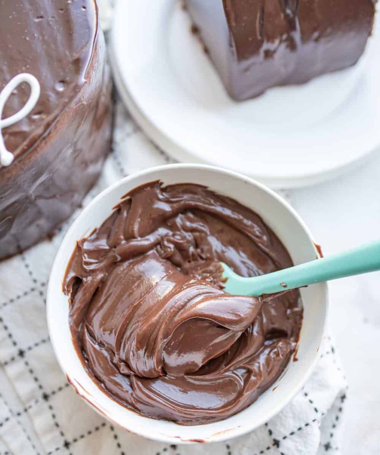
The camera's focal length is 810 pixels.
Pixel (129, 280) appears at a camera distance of 40.7 centimeters.
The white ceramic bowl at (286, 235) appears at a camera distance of 41.4 centimeters.
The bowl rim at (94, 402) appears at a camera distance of 39.0 centimeters.
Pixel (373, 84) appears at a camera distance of 50.2 centimeters.
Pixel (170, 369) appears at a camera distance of 39.9 centimeters.
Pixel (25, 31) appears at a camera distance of 37.8 centimeters.
